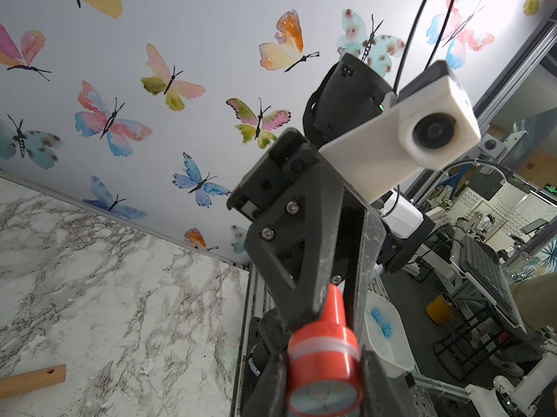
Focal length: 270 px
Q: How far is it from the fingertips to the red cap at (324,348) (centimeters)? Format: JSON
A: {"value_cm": 1.4}
